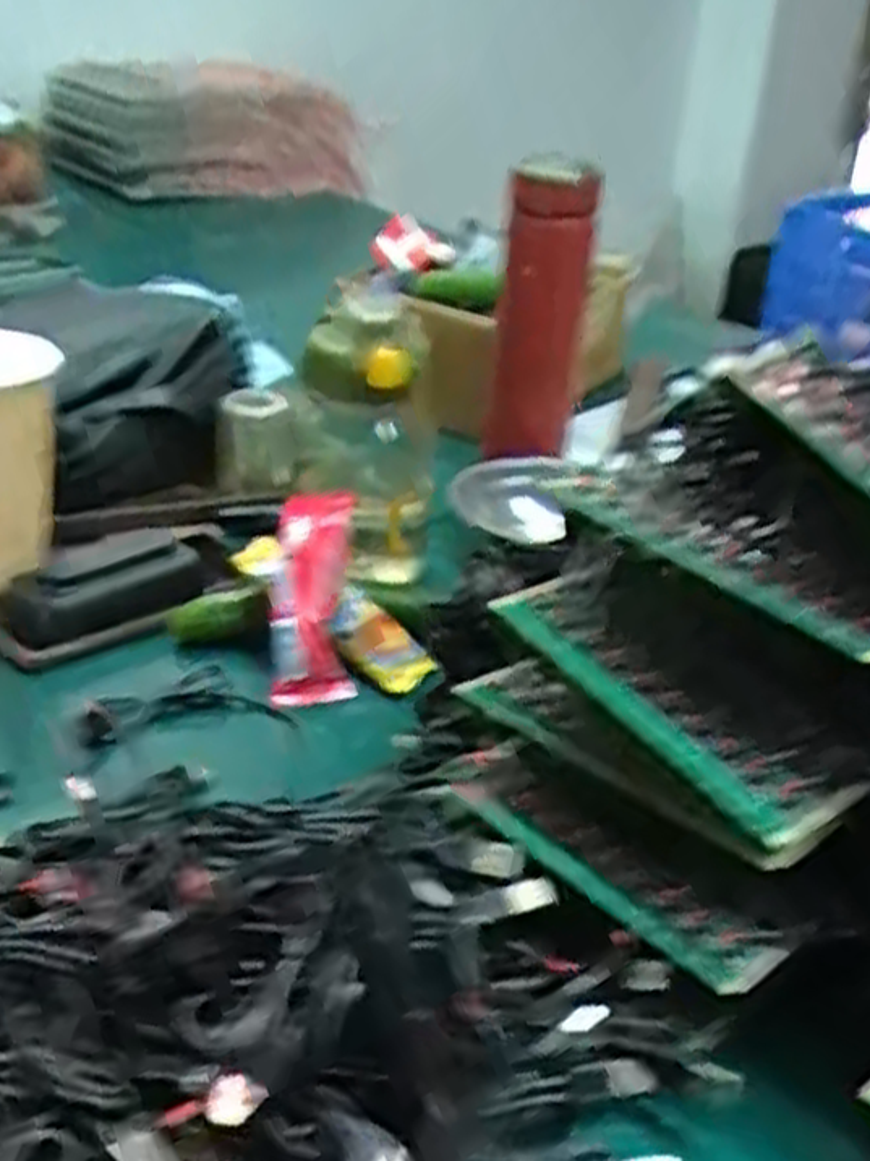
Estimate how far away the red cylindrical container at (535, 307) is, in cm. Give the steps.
Endpoints: (558, 156), (527, 456)
Physical size ≈ 21.4 cm
Apparent size = √((558 − 527)² + (456 − 156)²) = 302 px
Focal length ≈ 1230 px
Distance = focal length × physical size / apparent size = 1230 × 21.4 / 302 = 87.2 cm
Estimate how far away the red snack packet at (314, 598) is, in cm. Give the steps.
Endpoints: (310, 493), (314, 706)
Physical size ≈ 11.6 cm
Apparent size = √((314 − 310)² + (706 − 493)²) = 213 px
Distance = focal length × physical size / apparent size = 1230 × 11.6 / 213 = 67.0 cm
